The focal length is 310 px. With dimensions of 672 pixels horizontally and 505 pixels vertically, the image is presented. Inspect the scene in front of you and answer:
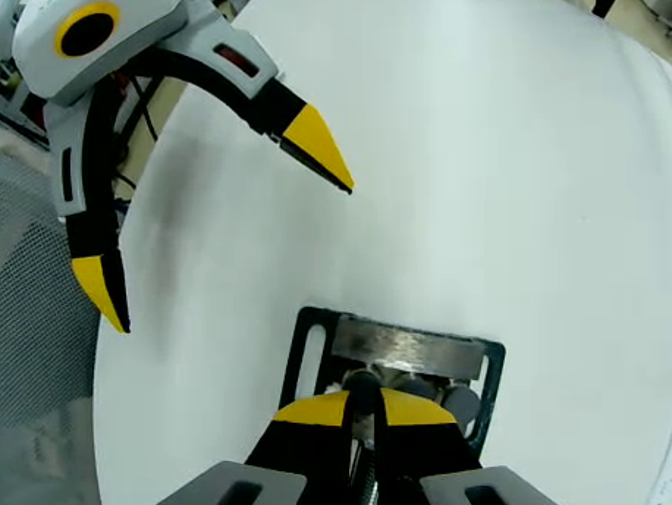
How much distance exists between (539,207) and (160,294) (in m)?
0.297

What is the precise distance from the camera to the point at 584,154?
0.203 metres

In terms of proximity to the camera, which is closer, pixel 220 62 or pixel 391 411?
pixel 391 411

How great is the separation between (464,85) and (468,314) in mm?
194

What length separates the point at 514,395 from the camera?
0.561 ft

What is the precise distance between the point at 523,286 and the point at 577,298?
0.051 meters

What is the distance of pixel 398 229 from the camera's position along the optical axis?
0.675 feet

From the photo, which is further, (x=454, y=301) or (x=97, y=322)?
(x=97, y=322)

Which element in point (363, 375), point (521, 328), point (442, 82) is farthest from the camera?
point (442, 82)

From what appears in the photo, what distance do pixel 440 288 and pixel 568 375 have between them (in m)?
0.123

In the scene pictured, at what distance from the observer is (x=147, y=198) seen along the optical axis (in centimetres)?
23.5

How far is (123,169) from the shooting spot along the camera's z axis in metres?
1.135

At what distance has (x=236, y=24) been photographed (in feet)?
0.928

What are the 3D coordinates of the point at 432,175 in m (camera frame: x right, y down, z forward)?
(0.069, -0.055, 0.212)

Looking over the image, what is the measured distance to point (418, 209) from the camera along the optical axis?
20.7 centimetres

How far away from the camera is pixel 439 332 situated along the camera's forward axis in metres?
0.187

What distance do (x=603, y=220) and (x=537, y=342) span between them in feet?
0.405

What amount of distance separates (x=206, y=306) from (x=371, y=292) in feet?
0.384

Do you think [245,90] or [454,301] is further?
[454,301]

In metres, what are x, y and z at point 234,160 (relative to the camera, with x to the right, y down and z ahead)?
(-0.082, -0.072, 0.232)

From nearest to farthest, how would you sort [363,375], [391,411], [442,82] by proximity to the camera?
[391,411], [363,375], [442,82]

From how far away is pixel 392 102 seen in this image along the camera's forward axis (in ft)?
0.756

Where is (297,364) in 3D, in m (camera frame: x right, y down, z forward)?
(-0.025, 0.071, 0.189)
